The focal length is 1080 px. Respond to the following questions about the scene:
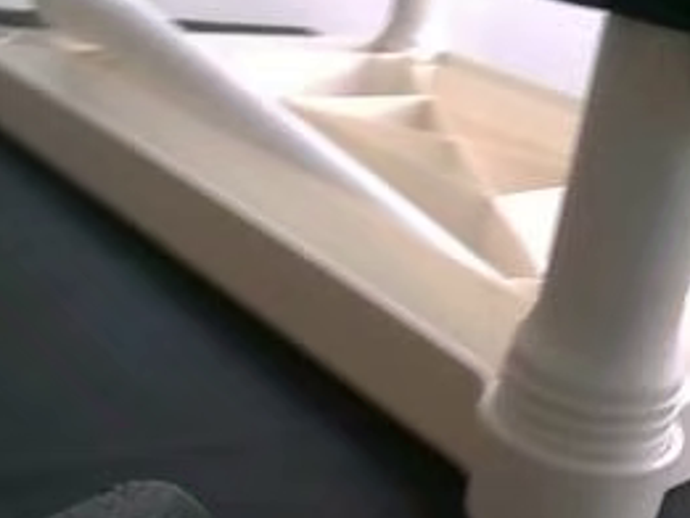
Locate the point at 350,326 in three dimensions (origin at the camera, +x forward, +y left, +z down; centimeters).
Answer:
(31.8, -0.2, 2.0)

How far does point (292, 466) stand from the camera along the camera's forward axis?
287 mm

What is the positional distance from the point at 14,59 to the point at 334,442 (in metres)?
0.288

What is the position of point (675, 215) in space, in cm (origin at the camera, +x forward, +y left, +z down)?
(22.6, -7.0, -0.9)

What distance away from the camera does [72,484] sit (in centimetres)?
26.6

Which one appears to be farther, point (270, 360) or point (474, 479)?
point (270, 360)

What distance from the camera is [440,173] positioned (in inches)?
17.37

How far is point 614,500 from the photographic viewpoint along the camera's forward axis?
0.241 metres

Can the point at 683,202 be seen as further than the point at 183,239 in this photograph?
No

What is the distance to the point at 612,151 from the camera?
0.741 ft

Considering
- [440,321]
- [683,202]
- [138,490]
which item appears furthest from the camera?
[440,321]

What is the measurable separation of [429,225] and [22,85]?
7.85 inches

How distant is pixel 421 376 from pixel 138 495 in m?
0.206

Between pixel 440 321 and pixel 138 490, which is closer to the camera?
pixel 138 490

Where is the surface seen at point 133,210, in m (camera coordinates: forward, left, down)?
(0.409, 0.075, -0.016)

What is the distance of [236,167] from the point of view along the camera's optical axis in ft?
1.382

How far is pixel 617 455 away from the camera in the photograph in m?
0.239

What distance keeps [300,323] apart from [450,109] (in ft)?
1.171

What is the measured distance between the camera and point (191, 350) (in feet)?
1.120

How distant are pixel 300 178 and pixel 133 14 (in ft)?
0.424

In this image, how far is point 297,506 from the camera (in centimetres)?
27.0

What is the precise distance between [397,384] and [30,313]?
0.400 feet

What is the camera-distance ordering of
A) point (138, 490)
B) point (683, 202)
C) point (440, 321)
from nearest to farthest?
point (138, 490) < point (683, 202) < point (440, 321)
